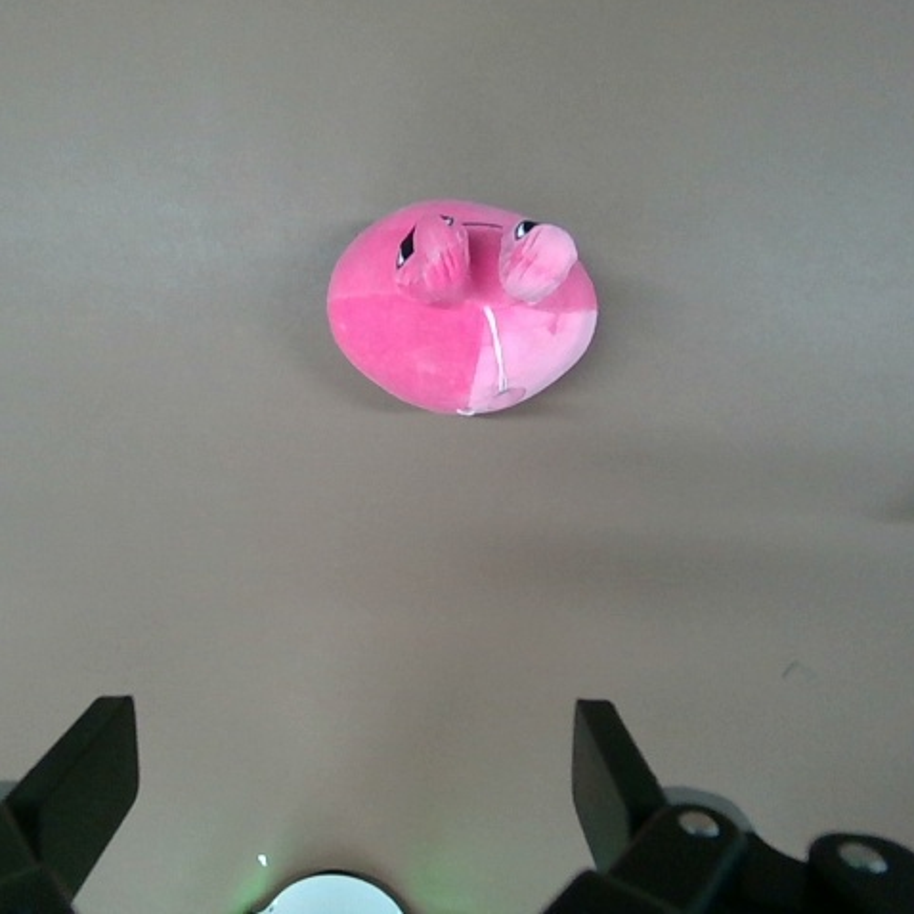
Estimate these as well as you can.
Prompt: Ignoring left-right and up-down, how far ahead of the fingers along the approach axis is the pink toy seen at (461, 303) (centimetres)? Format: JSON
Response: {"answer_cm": 31.1}

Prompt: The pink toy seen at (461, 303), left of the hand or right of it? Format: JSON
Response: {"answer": "right"}

